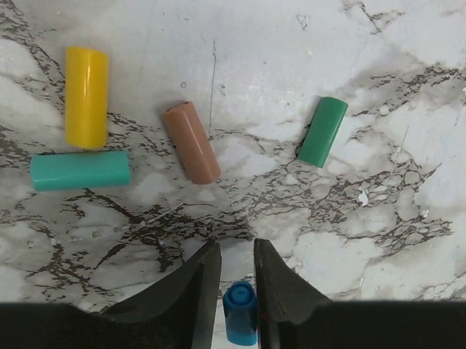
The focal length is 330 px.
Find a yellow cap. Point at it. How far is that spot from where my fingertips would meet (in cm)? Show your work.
Where the fingertips would meet: at (236, 246), depth: about 14.9 cm
Yellow cap: at (86, 113), depth: about 10.4 cm
Forward = object depth - fingertip depth = 10.4 - 14.9 = -4.5 cm
Right of the fingertips: about -4.6 cm
Down from the fingertips: about -4.8 cm
Total distance = sqrt(forward^2 + right^2 + down^2) = sqrt((-4.5)^2 + (-4.6)^2 + (-4.8)^2) = 8.0 cm
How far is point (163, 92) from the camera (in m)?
0.120
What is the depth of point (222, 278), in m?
0.160
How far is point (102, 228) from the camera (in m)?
0.128
